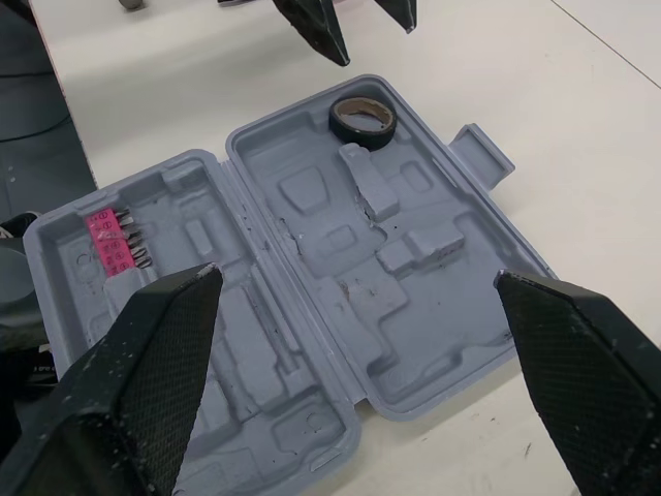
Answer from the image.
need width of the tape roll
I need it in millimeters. 45mm.
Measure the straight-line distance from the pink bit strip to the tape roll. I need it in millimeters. 163mm.
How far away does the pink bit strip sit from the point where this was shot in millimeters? 231mm.
